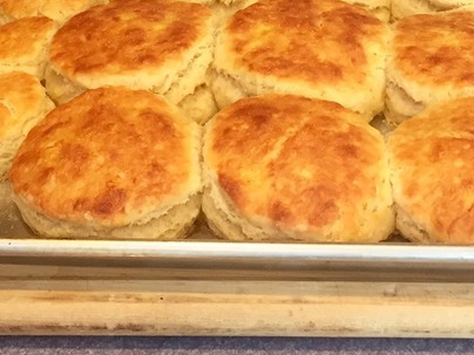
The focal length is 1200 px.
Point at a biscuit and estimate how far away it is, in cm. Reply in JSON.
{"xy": [110, 169], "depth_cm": 55.6}
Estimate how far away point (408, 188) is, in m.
0.548
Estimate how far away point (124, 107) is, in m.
0.586
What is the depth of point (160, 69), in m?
0.611
